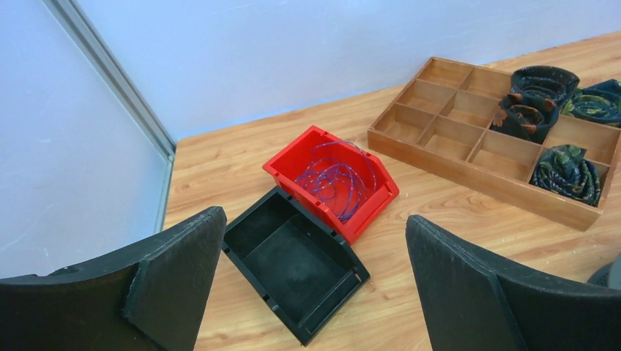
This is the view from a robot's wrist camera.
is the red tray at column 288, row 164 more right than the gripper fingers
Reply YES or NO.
NO
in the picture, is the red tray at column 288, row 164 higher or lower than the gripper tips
higher
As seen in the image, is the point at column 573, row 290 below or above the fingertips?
below
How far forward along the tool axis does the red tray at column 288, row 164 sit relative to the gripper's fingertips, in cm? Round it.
28 cm
